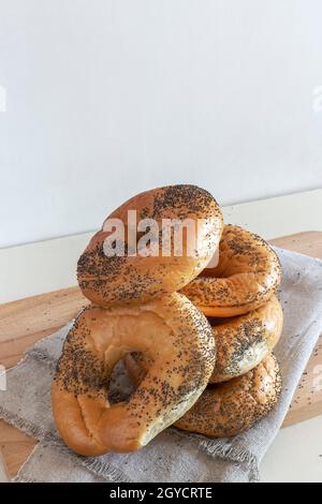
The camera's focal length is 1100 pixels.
Query: Can you tell how far the stack of bagel at pixel <172, 331> is from the camera?
(A) 68 cm
(B) 125 cm
(C) 229 cm
(D) 37 cm
Result: A
Query: Between pixel <221, 268> and the stack of bagel at pixel <172, 331>, what's the distance?
(A) 11 cm
(B) 23 cm
Result: A
Query: Taking depth into account, what's the distance between the bagel at pixel <155, 391> and pixel <246, 291>?
(A) 28 cm
(B) 6 cm
(C) 10 cm
(D) 17 cm
Result: C
Query: What depth does the camera see pixel <321, 327> at?
(A) 121 cm
(B) 82 cm
Result: B
Query: The bagel at pixel <155, 391> or pixel <104, 13>: which one is farther away from the camera?
(A) pixel <104, 13>
(B) the bagel at pixel <155, 391>
Result: A
Query: Depth to pixel <221, 268>, please.
(A) 157 cm
(B) 633 cm
(C) 315 cm
(D) 78 cm
Result: D
